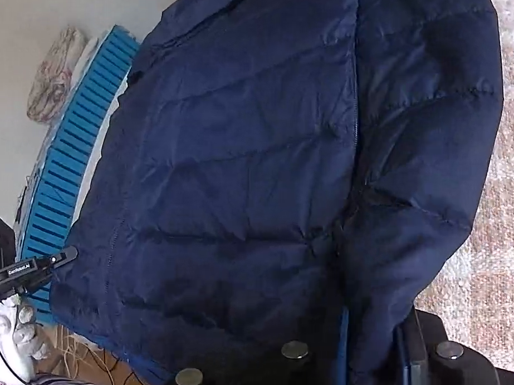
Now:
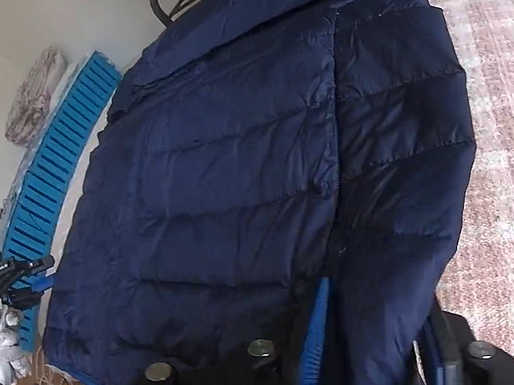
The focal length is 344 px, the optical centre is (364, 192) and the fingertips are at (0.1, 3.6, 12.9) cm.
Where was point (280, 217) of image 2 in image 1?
[292, 163]
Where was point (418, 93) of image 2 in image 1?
[441, 36]
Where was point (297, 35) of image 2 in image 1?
out of view
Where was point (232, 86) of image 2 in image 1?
[249, 33]
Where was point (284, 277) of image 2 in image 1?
[298, 229]
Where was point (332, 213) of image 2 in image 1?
[351, 161]
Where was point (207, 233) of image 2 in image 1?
[214, 181]
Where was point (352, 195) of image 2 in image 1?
[369, 141]
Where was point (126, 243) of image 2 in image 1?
[131, 195]
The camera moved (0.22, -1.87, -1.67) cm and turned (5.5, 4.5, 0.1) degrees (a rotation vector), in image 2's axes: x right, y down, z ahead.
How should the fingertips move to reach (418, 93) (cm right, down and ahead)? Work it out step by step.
Match in image 1: (441, 36)
Lens distortion: too large to triangulate
Depth ≈ 17.4 cm
Right of the camera ≈ 2.8 cm
Down from the camera ≈ -5.2 cm
Offset = (right, down, depth) − fingertips = (2.8, -5.2, 17.4) − (0.1, 3.6, 12.9) = (2.7, -8.8, 4.5) cm
Would closing now pinch that exact spot? no
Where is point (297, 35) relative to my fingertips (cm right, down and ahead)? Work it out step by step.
Match in image 1: out of view, so can't triangulate
Depth ≈ 25.3 cm
Right of the camera ≈ -5.5 cm
Down from the camera ≈ -12.6 cm
Offset = (right, down, depth) − fingertips = (-5.5, -12.6, 25.3) − (0.1, 3.6, 12.9) = (-5.6, -16.2, 12.4) cm
Would closing now pinch that exact spot? no
